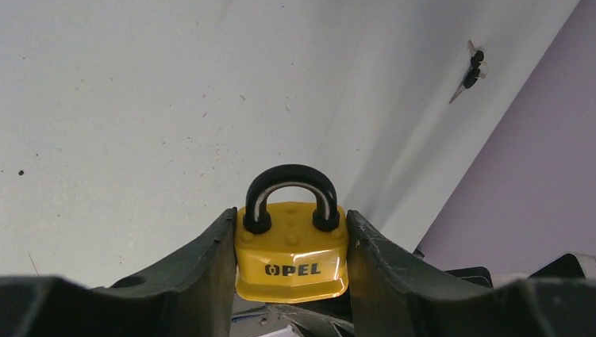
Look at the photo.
Operator: Can you estimate how far the surface at (394, 32) is from the surface at (463, 264) in cm?
Robot: 56.7
Operator: Say the depth of the surface at (312, 315). In cm, please.
Robot: 17.9
Operator: depth from camera for the surface at (379, 170)
In cm, please.
Robot: 50.3
Operator: Measure the surface at (312, 315) to the surface at (393, 163), straight line. In cm, please.
Robot: 37.0
